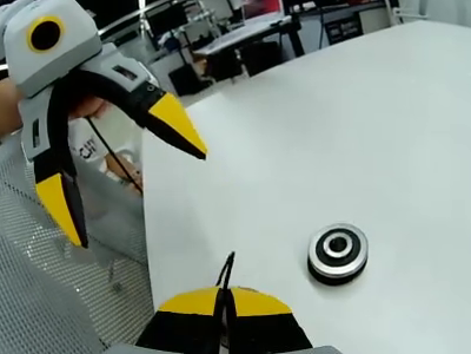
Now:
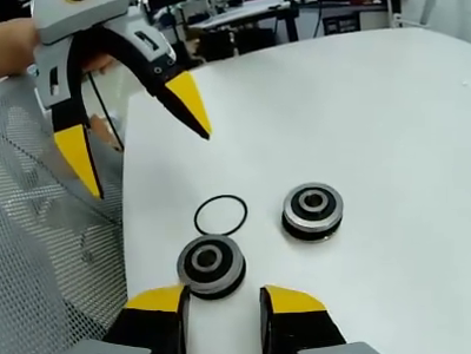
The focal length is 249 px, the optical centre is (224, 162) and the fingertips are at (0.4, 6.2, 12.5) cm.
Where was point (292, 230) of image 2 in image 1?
[318, 277]
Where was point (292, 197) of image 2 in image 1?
[316, 243]
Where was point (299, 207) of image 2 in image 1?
[324, 253]
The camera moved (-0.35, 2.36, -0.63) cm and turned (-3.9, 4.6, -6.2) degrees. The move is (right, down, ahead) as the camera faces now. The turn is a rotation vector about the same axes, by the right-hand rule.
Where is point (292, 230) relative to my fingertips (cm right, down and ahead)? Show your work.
Same point in image 1: (318, 277)
Lens distortion: too large to triangulate
Depth by eye ~ 15.4 cm
Right of the camera ~ 4.4 cm
Down from the camera ~ 4.5 cm
Offset = (right, down, depth) - fingertips = (4.4, 4.5, 15.4) - (0.4, 6.2, 12.5) = (4.0, -1.7, 2.9) cm
If I closed now, would that point be between the fingertips? no
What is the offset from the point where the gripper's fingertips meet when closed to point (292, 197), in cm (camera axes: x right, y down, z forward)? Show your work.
Same point in image 1: (316, 243)
Lens distortion: too large to triangulate
Depth by eye ~ 16.6 cm
Right of the camera ~ 4.7 cm
Down from the camera ~ 2.5 cm
Offset = (right, down, depth) - fingertips = (4.7, 2.5, 16.6) - (0.4, 6.2, 12.5) = (4.3, -3.7, 4.1) cm
If I closed now, would that point be between the fingertips? no
